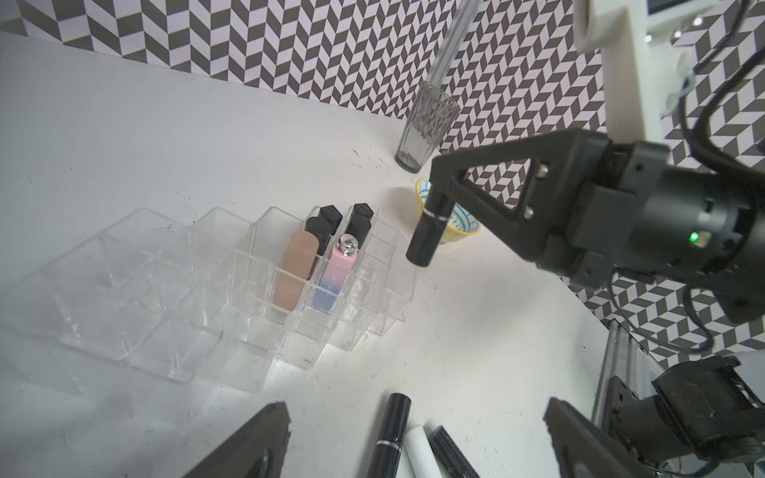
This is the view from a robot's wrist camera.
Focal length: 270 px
Query: What's the fingertip-to-target distance if the target is the glossy black tube at <391, 435> in mm?
Result: 139
Query: Measure the gap from the fingertips to the white tube at <423, 451>. Give it in mm.
Result: 153
